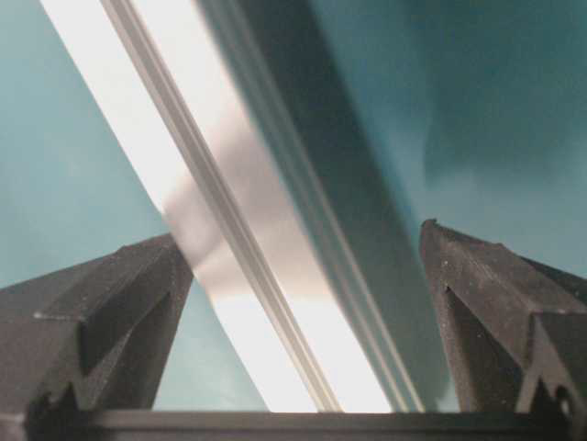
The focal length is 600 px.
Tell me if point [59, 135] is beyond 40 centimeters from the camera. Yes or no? no
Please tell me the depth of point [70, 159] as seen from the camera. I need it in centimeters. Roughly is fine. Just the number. 20
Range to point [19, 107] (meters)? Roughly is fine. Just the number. 0.19
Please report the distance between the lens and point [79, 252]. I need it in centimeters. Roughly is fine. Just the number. 21
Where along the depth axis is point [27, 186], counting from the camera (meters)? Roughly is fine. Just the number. 0.20
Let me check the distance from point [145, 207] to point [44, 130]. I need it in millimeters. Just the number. 41
